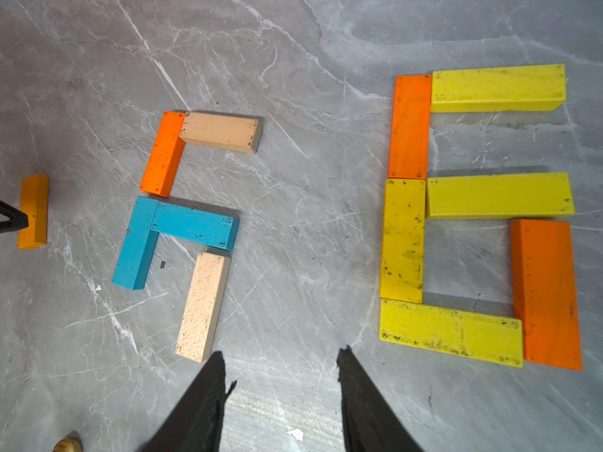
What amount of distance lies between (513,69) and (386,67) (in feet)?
0.322

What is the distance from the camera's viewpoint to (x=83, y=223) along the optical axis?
289 mm

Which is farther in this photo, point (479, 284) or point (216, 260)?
point (216, 260)

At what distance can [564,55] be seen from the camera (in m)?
0.222

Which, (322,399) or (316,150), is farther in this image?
(316,150)

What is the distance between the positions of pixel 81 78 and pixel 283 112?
315 millimetres

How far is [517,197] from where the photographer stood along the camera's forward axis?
0.197m

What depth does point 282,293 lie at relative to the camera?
0.231 metres

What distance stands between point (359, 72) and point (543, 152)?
0.164 m

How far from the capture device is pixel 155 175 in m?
0.264

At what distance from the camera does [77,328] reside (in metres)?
0.265

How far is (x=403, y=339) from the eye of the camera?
194 mm

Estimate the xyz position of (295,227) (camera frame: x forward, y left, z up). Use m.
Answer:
(0.240, 0.006, -0.001)

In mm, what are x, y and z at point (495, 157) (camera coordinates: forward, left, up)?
(218, -157, 52)

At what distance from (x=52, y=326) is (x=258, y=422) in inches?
10.25

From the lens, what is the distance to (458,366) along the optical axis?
0.198 m

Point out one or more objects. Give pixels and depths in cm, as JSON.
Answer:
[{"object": "flat rectangular wooden building blocks", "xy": [500, 196], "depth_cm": 19.9}, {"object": "bright orange plank", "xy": [164, 153], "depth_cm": 26.6}]

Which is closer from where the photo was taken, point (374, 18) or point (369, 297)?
point (369, 297)
